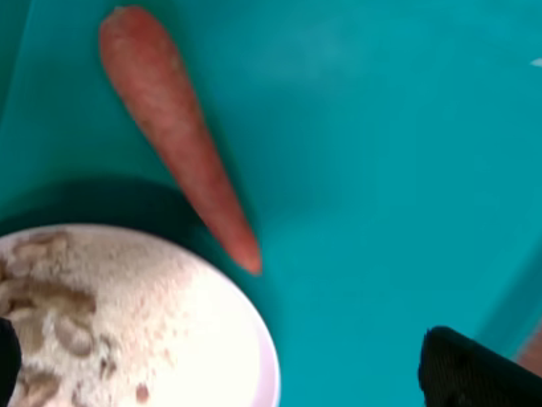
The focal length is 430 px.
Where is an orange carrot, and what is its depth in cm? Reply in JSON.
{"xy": [142, 58], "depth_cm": 15.8}
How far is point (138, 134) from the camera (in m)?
0.19
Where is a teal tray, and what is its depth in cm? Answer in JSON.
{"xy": [433, 155], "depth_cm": 20.5}
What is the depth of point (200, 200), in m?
0.19
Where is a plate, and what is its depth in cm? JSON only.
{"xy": [191, 329], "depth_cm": 22.1}
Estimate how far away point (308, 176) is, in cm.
20.5
